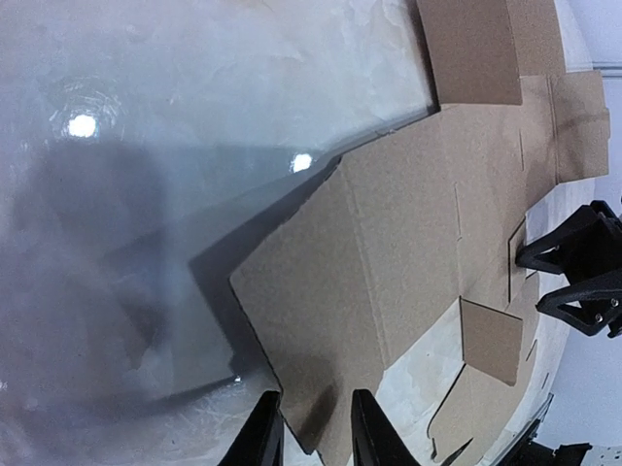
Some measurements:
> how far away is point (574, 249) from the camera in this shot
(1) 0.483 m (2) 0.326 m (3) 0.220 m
(3)
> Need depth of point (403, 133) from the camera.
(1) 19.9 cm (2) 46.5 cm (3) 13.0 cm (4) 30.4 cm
(3)
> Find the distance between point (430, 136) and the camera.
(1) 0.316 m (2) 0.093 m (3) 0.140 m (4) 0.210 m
(3)
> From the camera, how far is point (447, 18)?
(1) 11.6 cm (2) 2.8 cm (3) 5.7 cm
(1)
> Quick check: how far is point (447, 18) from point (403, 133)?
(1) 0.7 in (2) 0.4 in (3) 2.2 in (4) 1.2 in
(3)
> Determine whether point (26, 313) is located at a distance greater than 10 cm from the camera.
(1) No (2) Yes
(1)
